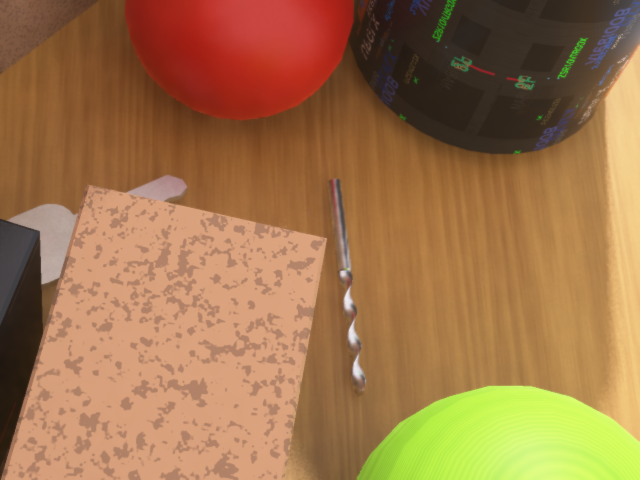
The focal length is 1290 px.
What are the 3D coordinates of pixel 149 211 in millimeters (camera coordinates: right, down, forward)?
(-36, -6, 277)

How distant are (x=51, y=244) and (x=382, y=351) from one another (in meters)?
0.091

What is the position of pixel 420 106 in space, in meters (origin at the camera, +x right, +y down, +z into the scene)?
(0.028, -0.037, 0.361)

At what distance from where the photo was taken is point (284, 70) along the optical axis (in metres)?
0.331

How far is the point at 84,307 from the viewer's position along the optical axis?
264mm

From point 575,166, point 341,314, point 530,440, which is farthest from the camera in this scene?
point 575,166

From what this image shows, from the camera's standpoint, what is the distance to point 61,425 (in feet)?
0.825

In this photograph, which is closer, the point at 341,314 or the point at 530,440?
the point at 530,440

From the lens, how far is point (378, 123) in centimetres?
37.6

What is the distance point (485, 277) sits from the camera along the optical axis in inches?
14.10

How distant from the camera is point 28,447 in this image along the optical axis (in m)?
0.248

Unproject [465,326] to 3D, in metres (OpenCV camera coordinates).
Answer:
(0.039, 0.023, 0.350)

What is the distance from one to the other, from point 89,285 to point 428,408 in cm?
7.9

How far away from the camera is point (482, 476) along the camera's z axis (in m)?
0.257

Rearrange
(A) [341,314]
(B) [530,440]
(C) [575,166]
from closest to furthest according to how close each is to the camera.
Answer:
(B) [530,440]
(A) [341,314]
(C) [575,166]

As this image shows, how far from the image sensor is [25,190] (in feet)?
1.134

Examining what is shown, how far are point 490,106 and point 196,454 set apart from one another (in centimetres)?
14.2

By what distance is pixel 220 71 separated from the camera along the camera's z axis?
0.329 metres

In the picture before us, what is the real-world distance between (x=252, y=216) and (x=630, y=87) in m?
0.129

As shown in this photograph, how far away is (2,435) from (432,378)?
11.2 cm

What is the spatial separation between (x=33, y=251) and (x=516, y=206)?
6.17 inches

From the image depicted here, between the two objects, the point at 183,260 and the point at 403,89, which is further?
the point at 403,89
